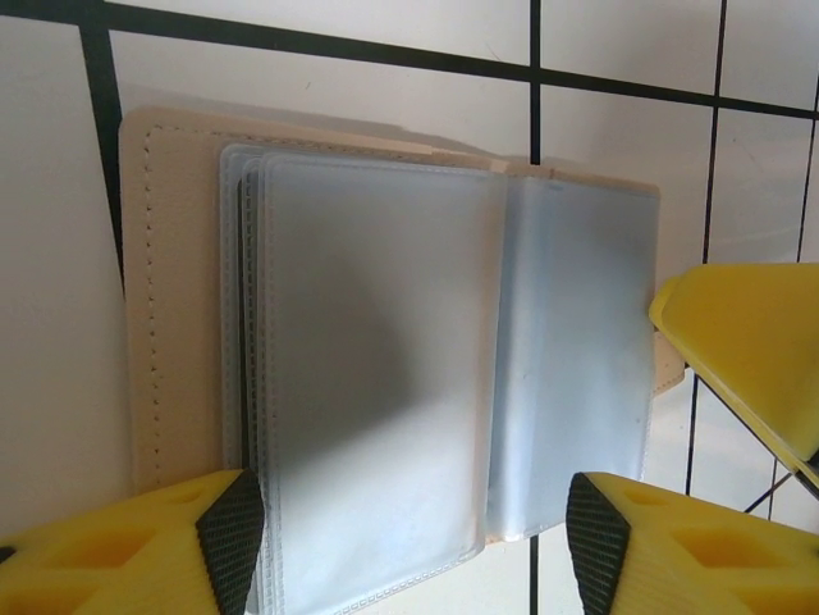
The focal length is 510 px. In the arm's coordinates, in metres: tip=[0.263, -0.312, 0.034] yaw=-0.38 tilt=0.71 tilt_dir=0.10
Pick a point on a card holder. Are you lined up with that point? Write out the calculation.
Card holder: at (173, 320)
Spot straight below the gripper: (361, 459)
Offset right in the picture: about -0.035 m
Offset up in the picture: about 0.033 m
Picture right, in the arm's axes = (cos(yaw), sin(yaw)) = (cos(-0.38), sin(-0.38)) = (0.929, -0.371)
Picture up, in the arm's axes = (-sin(yaw), cos(yaw)) = (0.371, 0.929)
Move = offset right * picture right + offset up * picture up = -0.035 * (0.929, -0.371) + 0.033 * (0.371, 0.929) = (-0.020, 0.044) m
New position = tip + move = (0.263, -0.312) + (-0.020, 0.044) = (0.243, -0.268) m
Distance to move = sqrt((-0.020)^2 + 0.044^2) = 0.048 m
Lined up (within 0.02 m)? 0.048 >= 0.02, so no
